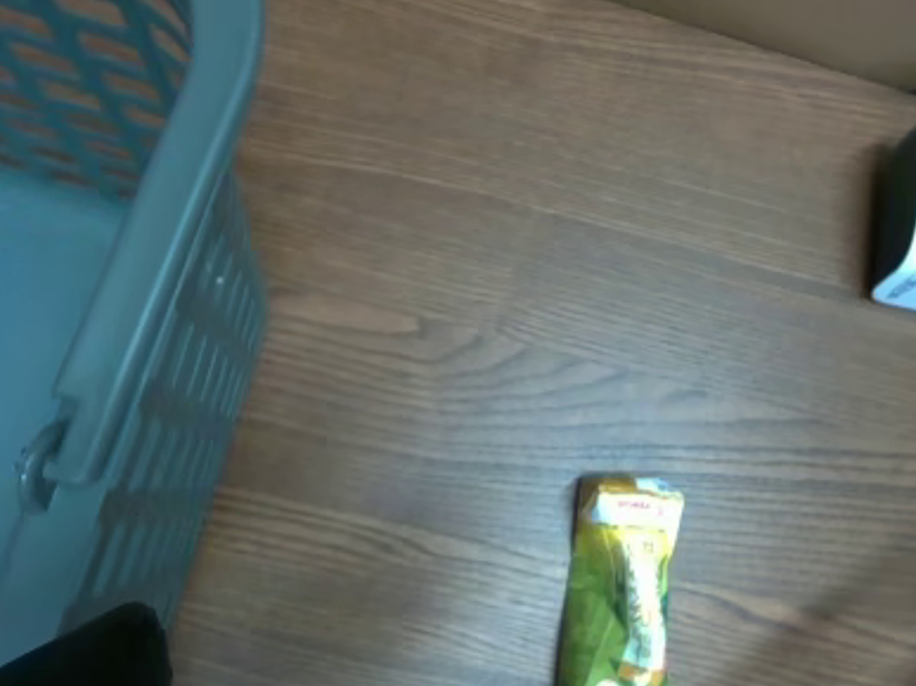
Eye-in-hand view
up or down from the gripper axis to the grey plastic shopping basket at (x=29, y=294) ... down
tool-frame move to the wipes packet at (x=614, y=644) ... 1.2 inches right, 9.6 inches down, 9.5 inches forward
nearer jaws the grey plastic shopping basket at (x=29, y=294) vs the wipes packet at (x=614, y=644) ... wipes packet
